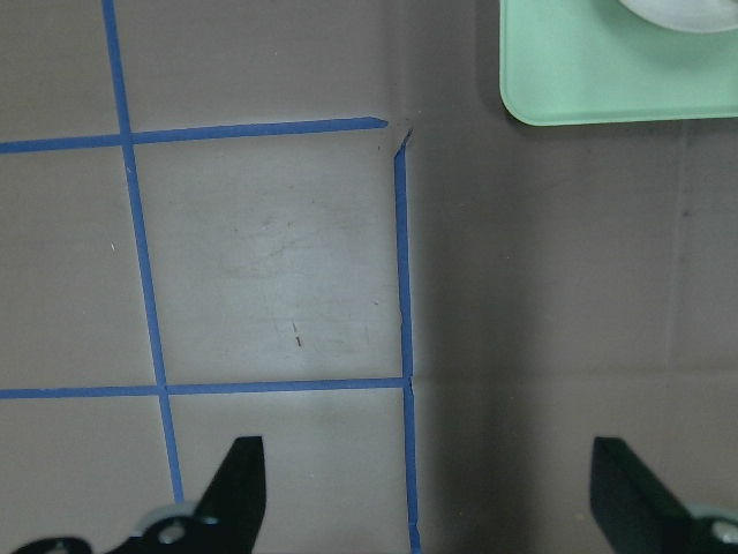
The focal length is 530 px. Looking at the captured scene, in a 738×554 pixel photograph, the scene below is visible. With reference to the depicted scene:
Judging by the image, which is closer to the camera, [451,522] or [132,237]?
[132,237]

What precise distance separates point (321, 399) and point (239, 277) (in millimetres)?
141

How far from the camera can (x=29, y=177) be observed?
48.4 cm

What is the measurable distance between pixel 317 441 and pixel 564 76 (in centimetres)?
40.0

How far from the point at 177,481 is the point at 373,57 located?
453 mm

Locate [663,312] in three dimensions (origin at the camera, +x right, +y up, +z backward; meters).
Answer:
(0.262, -0.033, -0.483)

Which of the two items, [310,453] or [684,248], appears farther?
[310,453]

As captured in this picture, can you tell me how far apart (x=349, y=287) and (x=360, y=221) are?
0.06 metres

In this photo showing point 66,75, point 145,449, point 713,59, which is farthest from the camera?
point 145,449

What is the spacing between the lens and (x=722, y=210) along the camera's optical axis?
46.1cm

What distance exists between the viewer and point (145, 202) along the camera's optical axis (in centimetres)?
48.4

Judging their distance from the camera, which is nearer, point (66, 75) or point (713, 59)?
point (713, 59)

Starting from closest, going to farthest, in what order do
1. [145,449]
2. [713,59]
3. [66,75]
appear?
[713,59], [66,75], [145,449]

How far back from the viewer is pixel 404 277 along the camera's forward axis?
48.7 centimetres

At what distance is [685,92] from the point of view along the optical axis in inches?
17.34

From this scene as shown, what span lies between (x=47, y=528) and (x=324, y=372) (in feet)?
1.15

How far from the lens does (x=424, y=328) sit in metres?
0.50

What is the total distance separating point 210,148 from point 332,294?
169 mm

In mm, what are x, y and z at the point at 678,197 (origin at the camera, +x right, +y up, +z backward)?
(264, 68, -461)

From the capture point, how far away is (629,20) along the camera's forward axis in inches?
16.97

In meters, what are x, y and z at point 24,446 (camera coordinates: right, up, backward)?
(-0.357, -0.174, -0.542)

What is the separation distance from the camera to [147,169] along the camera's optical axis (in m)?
0.48

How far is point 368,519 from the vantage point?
0.54 meters
